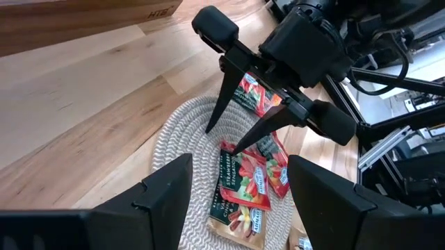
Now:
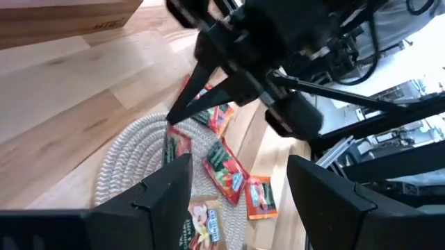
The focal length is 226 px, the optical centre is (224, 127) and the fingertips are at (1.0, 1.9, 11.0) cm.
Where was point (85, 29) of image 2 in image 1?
[140, 18]
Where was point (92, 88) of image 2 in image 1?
[147, 75]
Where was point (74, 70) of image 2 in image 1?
[132, 58]
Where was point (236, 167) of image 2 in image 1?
[285, 160]
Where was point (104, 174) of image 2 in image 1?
[158, 155]
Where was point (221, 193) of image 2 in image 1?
[268, 183]
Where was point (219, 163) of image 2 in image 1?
[268, 153]
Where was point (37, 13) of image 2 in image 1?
[103, 3]
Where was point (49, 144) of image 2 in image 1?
[115, 126]
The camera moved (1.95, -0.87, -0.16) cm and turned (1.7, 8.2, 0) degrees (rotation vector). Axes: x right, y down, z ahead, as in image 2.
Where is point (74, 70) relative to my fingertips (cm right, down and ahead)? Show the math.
In image 1: (132, 58)
Lens distortion: small
Without the rotation = (132, 58) rotated by (-1.7, -8.2, 0) degrees = (93, 61)
Disparity in x = 93 - 74 = 19 px
Pixels from centre = 93 - 224 = -131 px
Depth = (focal length * move right - pixels from centre * move ahead) / disparity = (226 * 1.95 - (-131) * (-0.16)) / 19 = (440.7 - 20.96) / 19 = 419.74 / 19 = 22.1 cm
Right of the camera = (x - centre x) * depth / focal length = (74 - 224) * 22.1 / 226 = -14.7 cm
Down from the camera = (y - centre y) * depth / focal length = (70 - 127) * 22.1 / 226 = -5.6 cm
From the fingertips = (right, down, depth) - fingertips = (-14.7, -5.6, 22.1) - (1.0, 1.9, 11.0) = (-15.7, -7.5, 11.1) cm
Would closing now pinch that exact spot? no
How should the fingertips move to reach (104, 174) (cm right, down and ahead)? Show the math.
In image 1: (158, 155)
Lens distortion: small, but there's too little parallax to triangulate reliably
Depth by eye ~ 19.6 cm
Right of the camera ~ -10.5 cm
Down from the camera ~ 4.2 cm
From the fingertips = (right, down, depth) - fingertips = (-10.5, 4.2, 19.6) - (1.0, 1.9, 11.0) = (-11.5, 2.3, 8.6) cm
Would closing now pinch that exact spot? no
